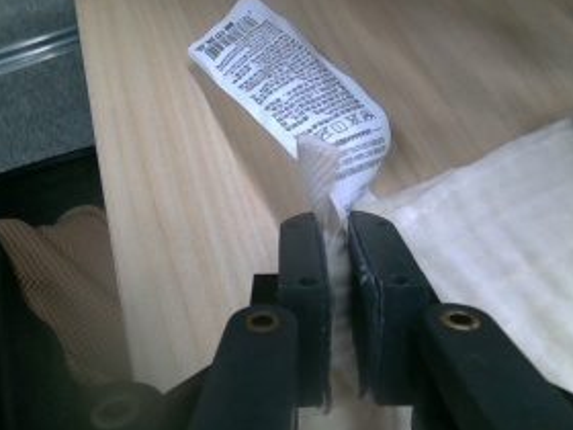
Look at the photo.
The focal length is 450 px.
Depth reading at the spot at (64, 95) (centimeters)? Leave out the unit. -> 107.7
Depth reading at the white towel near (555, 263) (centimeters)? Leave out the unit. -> 11.2
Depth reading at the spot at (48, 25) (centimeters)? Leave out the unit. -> 120.7
